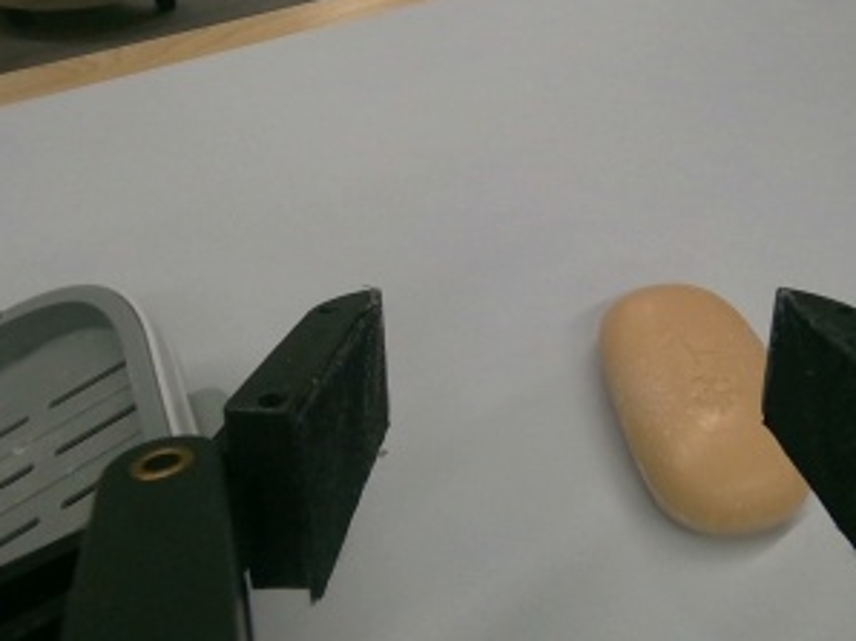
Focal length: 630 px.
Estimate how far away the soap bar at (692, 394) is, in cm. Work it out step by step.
Real size ≈ 8.7 cm
Edge pixels: (659, 286), (736, 533)
Size in the image = √((736 − 659)² + (533 − 286)²) = 259 px
Depth = focal length × real size / size in the image = 630 × 8.7 / 259 = 21.2 cm
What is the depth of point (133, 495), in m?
0.060
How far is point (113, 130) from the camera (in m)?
0.313
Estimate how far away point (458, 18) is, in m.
0.402
